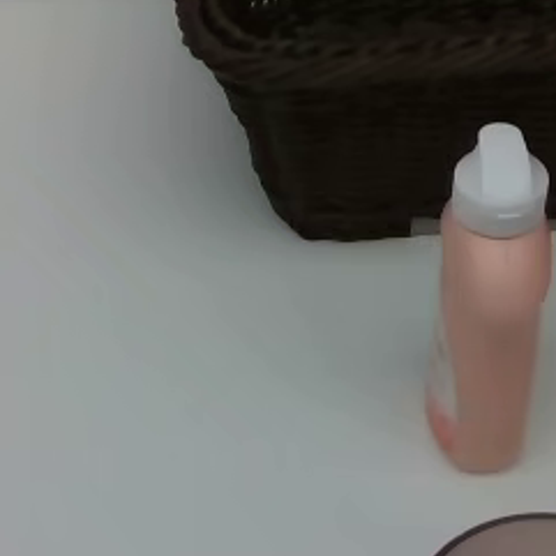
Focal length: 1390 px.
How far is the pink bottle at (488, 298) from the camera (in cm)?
42.7
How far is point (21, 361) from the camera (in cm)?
50.3
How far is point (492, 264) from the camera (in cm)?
41.0
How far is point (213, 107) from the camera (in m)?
0.599
